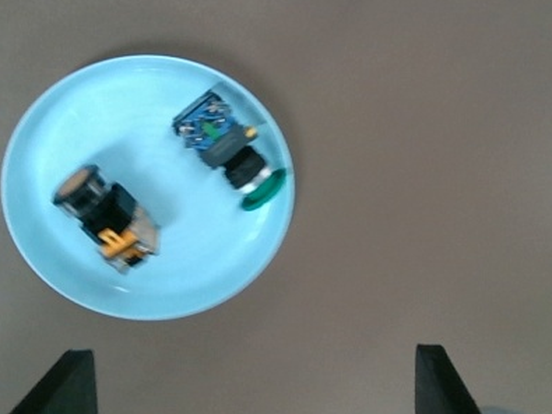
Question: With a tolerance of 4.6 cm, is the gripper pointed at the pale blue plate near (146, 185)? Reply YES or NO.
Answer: NO

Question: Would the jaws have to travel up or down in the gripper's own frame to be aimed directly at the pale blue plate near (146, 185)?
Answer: up

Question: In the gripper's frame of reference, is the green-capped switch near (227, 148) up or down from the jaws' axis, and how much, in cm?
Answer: up 4.9 cm

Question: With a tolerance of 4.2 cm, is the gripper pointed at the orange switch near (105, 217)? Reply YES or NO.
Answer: NO

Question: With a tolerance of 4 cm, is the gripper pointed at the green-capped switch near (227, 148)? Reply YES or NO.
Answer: NO

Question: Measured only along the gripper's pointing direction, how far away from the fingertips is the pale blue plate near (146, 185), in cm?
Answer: about 20.6 cm

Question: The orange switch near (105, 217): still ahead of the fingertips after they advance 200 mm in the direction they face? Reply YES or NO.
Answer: NO

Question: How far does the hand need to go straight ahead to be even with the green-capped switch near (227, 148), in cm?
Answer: about 18.2 cm

